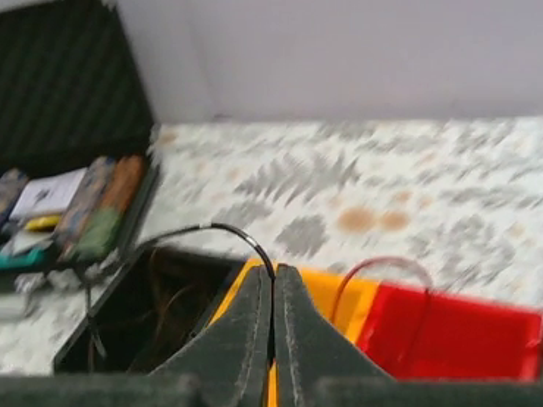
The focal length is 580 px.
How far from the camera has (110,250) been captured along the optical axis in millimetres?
637

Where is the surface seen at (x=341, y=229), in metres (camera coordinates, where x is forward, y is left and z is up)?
(0.617, -0.075, -0.028)

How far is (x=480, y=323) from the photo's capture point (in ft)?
1.367

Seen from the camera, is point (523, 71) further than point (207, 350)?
Yes

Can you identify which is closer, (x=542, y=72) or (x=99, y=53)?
(x=542, y=72)

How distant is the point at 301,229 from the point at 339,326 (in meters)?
0.208

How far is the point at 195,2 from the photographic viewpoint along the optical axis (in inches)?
29.02

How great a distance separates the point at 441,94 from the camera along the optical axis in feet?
2.338

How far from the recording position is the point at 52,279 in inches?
25.19

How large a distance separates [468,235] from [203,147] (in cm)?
39.3

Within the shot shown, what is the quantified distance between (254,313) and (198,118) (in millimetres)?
781

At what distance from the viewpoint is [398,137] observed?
2.325 ft

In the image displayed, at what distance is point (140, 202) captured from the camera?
2.335 ft

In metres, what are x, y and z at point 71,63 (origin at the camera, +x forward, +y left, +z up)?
(0.745, 0.258, 0.180)

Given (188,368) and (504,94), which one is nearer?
(188,368)

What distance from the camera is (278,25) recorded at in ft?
2.367

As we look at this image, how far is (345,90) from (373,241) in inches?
9.70

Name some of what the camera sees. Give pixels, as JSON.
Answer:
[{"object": "dark wire", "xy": [225, 227]}]
